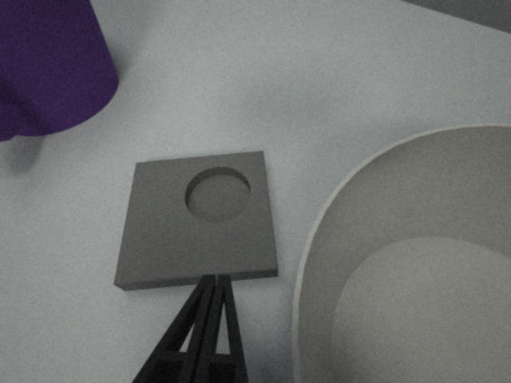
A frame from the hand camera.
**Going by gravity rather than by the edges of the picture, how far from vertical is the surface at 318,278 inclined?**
20°

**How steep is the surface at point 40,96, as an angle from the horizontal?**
84°

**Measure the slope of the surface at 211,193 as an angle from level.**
0°

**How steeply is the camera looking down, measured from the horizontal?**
57°

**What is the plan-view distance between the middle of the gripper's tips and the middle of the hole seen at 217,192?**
5.0 centimeters

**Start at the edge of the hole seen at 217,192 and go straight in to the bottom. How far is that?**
0.7 centimeters

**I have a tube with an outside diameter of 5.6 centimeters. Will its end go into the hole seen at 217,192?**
No

